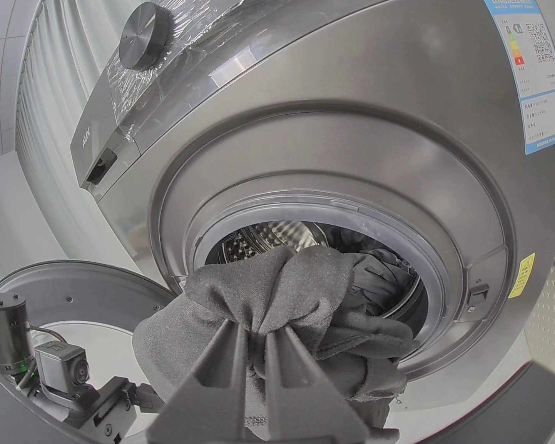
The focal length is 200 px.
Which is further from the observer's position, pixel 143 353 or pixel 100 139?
pixel 100 139

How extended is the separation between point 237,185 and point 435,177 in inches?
6.17

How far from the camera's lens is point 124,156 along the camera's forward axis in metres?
0.183

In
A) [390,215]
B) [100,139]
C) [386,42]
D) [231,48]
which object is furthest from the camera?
[100,139]

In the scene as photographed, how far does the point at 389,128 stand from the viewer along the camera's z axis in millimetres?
112

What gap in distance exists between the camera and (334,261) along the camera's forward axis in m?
0.090

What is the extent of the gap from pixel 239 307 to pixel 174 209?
188mm

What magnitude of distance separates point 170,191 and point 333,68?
196 mm

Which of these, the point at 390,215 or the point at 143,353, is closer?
the point at 143,353

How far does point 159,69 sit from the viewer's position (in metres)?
0.113

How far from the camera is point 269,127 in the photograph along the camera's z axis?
135 millimetres

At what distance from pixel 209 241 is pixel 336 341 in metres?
0.170

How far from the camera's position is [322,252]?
9.5 cm

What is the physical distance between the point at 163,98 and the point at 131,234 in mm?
237

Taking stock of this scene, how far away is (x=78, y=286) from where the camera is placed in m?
0.189

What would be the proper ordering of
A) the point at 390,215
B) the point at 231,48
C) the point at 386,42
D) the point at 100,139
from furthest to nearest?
1. the point at 100,139
2. the point at 390,215
3. the point at 231,48
4. the point at 386,42

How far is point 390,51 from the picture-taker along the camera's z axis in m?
0.083

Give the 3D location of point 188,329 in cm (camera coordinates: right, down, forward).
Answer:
(-4.2, 5.4, 8.5)

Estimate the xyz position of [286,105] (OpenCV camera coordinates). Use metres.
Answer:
(0.008, -0.076, 0.118)

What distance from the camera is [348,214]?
151 mm

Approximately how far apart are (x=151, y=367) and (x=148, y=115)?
0.651ft

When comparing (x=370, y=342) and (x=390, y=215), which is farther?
(x=390, y=215)

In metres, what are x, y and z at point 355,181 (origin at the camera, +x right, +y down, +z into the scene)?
(0.058, -0.029, 0.143)
